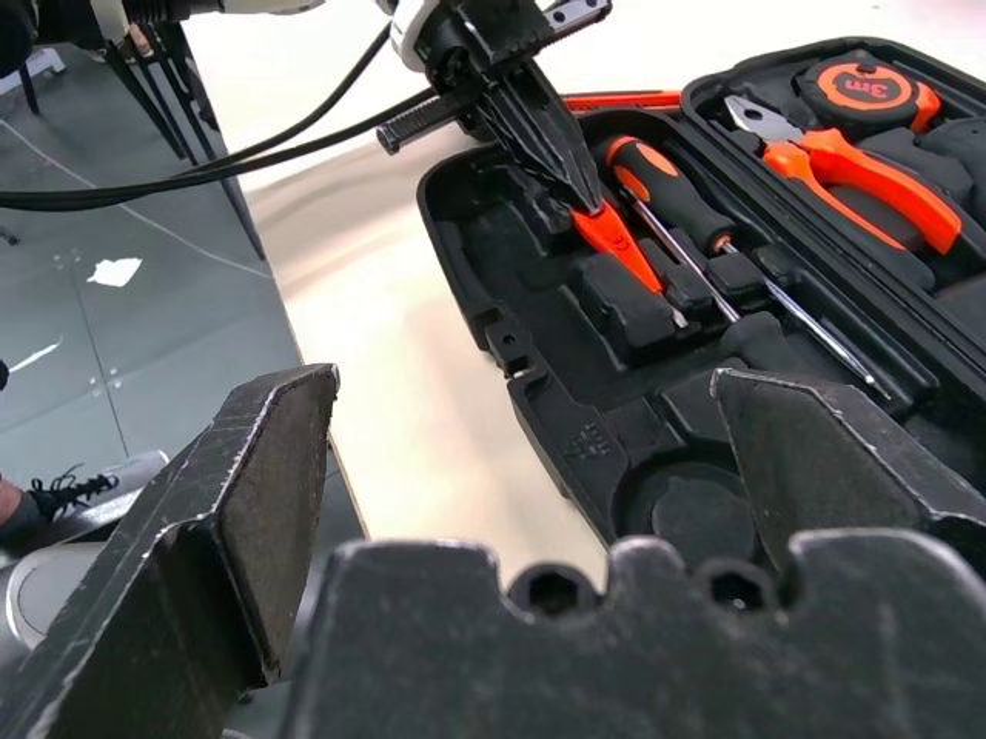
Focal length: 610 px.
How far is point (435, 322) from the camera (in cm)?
27.7
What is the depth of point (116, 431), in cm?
120.1
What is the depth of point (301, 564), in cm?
8.0
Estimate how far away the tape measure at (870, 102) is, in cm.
30.7
